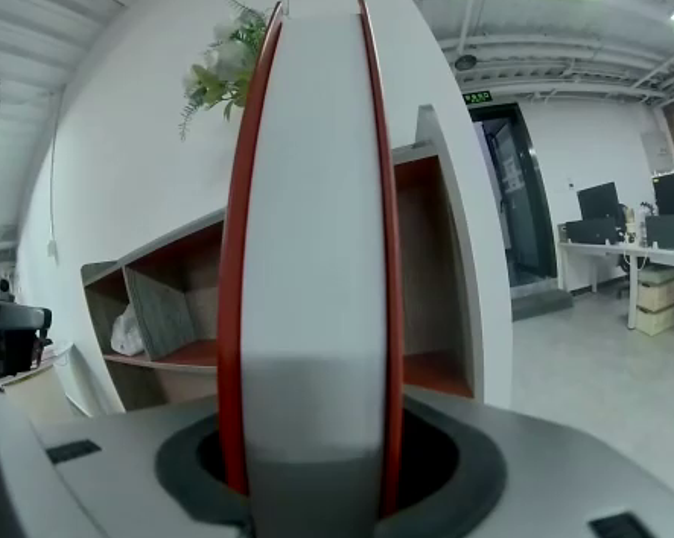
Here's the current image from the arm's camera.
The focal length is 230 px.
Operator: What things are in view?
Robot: White panel with red edges, shelves, plastic bag, plant, doorway, desk, monitors.
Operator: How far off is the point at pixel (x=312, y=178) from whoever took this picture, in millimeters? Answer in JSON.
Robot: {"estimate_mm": 66}
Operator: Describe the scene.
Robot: A wide-angle view of a white-walled office, with a tall white panel edged in red close to the camera at the center. Behind it are wooden shelves, one holding a white plastic bag, and some greenery above them. On the right are a dark doorway and a white desk with monitors.
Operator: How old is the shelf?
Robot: Can't tell from the photo.
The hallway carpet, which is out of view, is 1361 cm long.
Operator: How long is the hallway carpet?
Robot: 1361 cm
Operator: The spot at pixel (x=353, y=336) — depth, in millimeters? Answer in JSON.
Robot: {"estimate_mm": 62}
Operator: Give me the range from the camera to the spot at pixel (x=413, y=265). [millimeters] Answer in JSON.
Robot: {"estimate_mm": 348}
